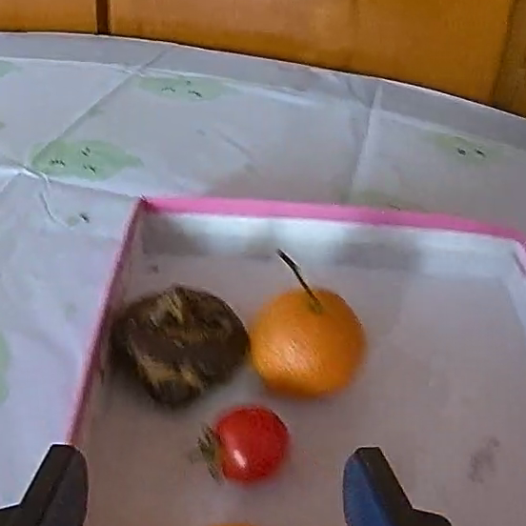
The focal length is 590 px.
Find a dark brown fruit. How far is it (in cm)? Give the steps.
Position in the image: (180, 342)
Endpoints: (138, 299), (221, 382)
Span in the image = √((221 - 138)² + (382 - 299)²) = 117 px
Real span ≈ 4.2 cm
Distance = focal length · real span / span in the image = 590 · 4.2 / 117 = 21.2 cm
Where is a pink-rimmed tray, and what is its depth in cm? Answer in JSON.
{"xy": [472, 370], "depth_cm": 22.3}
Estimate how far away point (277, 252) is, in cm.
26.5
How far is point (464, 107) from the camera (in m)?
0.420
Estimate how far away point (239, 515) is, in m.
0.178
